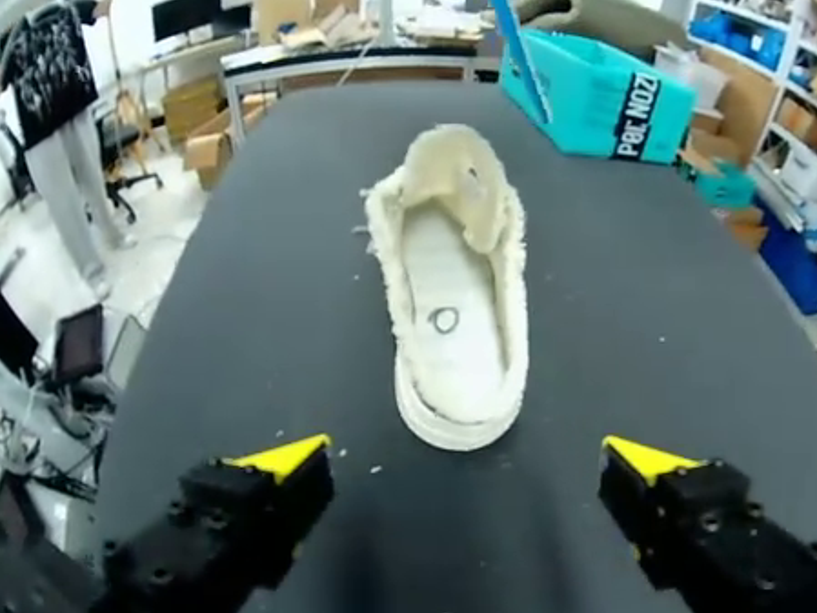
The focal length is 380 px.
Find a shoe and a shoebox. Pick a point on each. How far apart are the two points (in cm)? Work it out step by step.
Shoe: at (455, 297), depth ≈ 27.1 cm
Shoebox: at (619, 88), depth ≈ 44.3 cm
Difference across the image ≈ 37.0 cm
Depth difference = 44.3 - 27.1 = 17.2 cm
Straight-line distance = sqrt(difference across the image^2 + depth difference^2) = sqrt(37.0^2 + 17.2^2) = 40.8 cm
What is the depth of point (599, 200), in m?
0.436
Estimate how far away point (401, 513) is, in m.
0.189
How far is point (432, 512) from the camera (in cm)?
19.2
